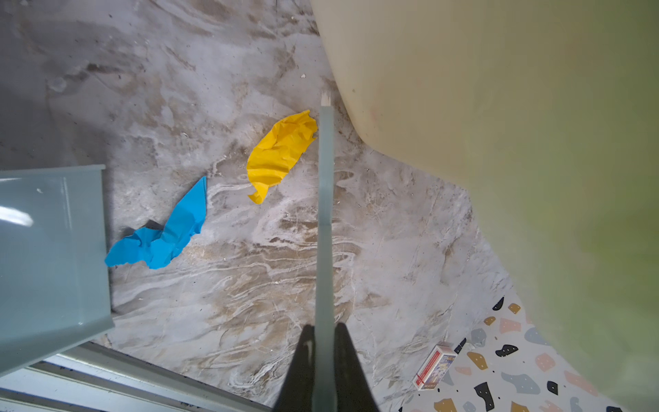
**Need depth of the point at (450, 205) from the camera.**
It's roughly 32.7 centimeters from the lens.

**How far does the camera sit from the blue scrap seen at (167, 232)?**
It's 18.1 centimeters away.

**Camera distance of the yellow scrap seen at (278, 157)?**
About 19.5 centimeters.

